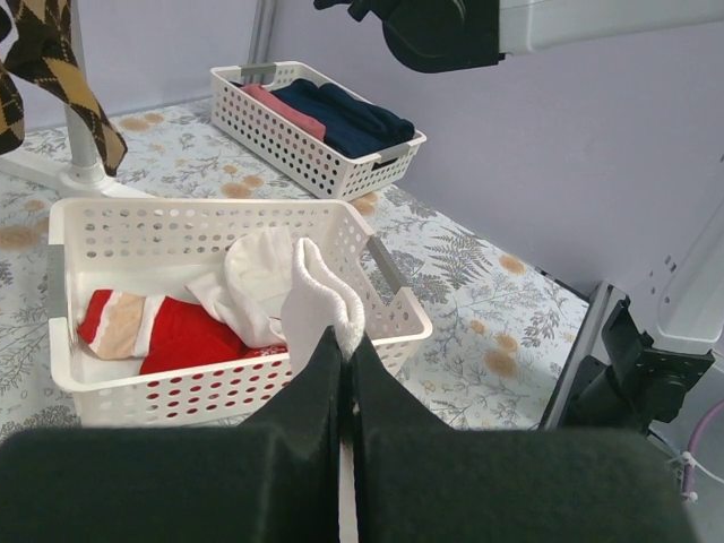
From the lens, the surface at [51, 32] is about 34 centimeters away.
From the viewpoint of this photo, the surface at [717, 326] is 39 centimeters away.
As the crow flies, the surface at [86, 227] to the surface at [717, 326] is 55 centimeters.
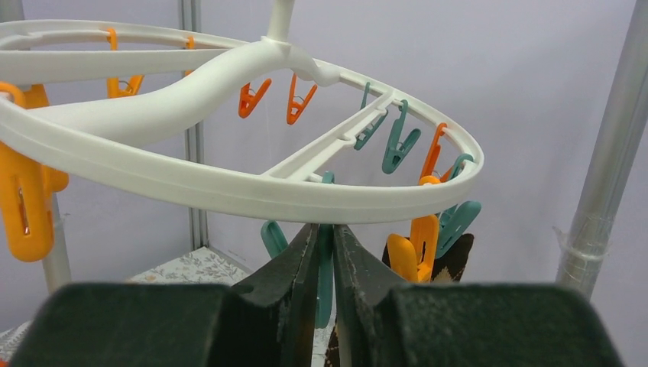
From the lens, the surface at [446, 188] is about 16 centimeters away.
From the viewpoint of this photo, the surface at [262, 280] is 8 centimeters away.
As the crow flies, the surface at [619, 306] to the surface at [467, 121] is 28 centimeters.
